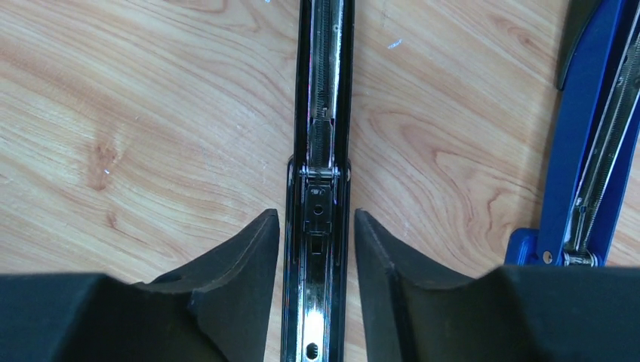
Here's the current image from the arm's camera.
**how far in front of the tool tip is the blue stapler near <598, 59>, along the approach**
About 2 in.

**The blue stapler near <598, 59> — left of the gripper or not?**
No

